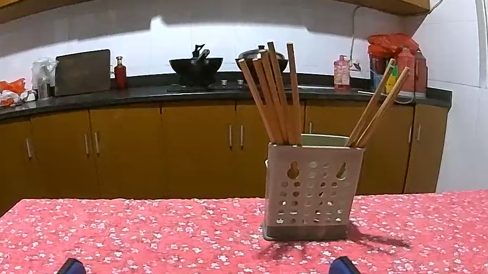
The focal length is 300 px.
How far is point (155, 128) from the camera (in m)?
1.459
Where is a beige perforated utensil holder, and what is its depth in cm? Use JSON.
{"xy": [312, 180], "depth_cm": 37.4}
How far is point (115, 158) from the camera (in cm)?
149.7
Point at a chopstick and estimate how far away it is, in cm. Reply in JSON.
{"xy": [370, 106], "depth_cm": 32.5}
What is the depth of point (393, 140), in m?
1.555
